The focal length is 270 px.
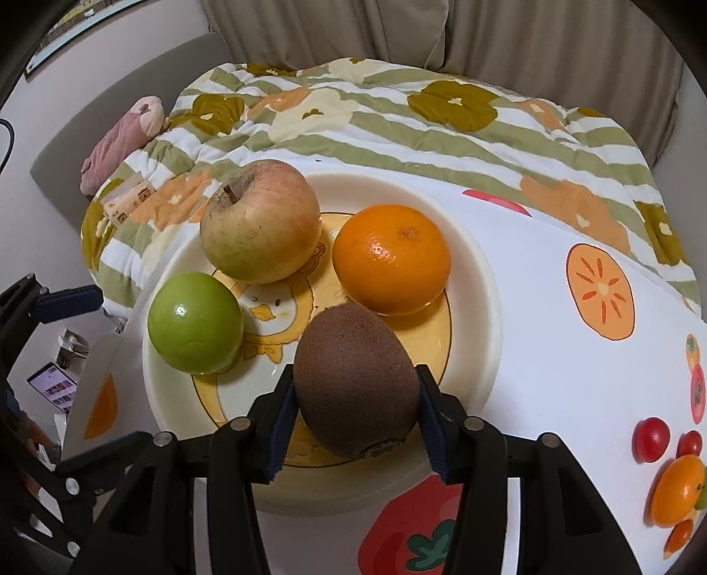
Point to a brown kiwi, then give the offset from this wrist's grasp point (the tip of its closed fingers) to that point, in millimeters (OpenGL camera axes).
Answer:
(356, 381), offset (0, 9, 36)

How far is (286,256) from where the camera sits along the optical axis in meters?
0.13

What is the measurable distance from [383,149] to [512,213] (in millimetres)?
441

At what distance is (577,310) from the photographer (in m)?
0.14

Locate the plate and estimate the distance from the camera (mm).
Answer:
(482,310), 117 mm

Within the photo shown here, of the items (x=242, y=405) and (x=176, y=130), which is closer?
(x=242, y=405)

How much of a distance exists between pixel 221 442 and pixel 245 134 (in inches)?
31.83

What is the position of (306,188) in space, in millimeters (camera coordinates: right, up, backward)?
(-25, 60, -131)

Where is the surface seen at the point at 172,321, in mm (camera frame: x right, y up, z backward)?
(-88, -9, -110)

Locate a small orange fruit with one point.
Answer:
(678, 489)

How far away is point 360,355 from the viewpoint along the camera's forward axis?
0.325 ft

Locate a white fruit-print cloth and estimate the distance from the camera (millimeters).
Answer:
(575, 376), 121 millimeters

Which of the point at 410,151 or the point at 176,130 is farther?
the point at 176,130

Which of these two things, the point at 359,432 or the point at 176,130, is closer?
the point at 359,432

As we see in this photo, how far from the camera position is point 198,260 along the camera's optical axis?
0.538 feet

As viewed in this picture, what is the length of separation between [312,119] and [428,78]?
0.42 m

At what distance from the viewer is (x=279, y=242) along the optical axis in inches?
4.86

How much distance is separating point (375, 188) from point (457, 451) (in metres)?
0.15

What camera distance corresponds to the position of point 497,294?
0.381ft

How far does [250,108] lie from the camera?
698mm

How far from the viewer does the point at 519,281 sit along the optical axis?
0.507 feet
